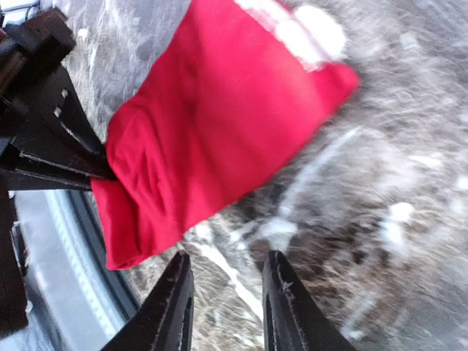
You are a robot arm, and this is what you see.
The red cloth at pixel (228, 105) sits 2.4 in from the gripper's fingertips.
